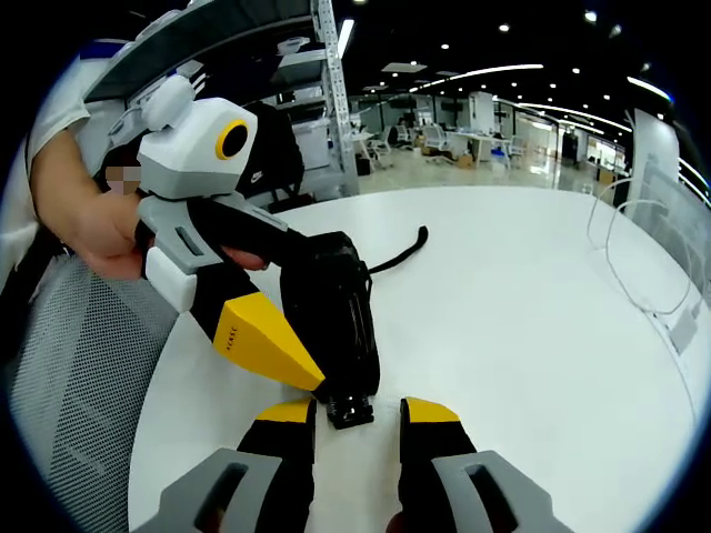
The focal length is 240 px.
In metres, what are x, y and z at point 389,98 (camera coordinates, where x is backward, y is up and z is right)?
(-4.286, 4.376, 0.731)

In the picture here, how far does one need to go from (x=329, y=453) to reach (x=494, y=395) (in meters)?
0.110

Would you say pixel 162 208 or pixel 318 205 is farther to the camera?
pixel 318 205

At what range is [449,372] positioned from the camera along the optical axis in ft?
0.473

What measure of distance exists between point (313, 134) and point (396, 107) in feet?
16.700

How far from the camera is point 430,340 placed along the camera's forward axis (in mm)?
168

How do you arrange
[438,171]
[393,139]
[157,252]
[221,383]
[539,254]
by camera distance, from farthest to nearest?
1. [393,139]
2. [438,171]
3. [539,254]
4. [221,383]
5. [157,252]

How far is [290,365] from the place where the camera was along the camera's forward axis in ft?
0.266

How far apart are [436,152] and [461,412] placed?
189.95 inches

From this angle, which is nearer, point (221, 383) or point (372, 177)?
point (221, 383)

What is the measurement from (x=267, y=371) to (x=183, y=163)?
0.359 ft

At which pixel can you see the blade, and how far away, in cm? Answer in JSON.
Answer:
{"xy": [350, 410], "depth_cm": 12.2}

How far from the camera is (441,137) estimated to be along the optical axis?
3715 mm

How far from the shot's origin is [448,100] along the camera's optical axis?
4145 mm

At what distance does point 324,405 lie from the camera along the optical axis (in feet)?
0.453

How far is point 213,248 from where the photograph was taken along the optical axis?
3.81 inches

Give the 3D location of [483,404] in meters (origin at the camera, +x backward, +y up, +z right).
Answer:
(-0.120, -0.078, 0.080)

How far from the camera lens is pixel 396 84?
4.059 meters
